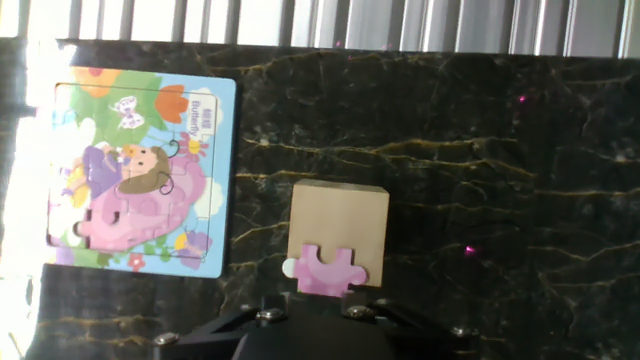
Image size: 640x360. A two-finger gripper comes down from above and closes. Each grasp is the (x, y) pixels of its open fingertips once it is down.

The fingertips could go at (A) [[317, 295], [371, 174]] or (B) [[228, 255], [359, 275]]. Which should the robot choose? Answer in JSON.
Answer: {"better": "A", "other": "finger_hits_object"}

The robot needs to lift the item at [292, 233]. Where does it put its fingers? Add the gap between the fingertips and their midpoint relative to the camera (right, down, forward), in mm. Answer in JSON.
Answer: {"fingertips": [[276, 227], [396, 240]], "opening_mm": 81, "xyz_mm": [9, 39, 304]}

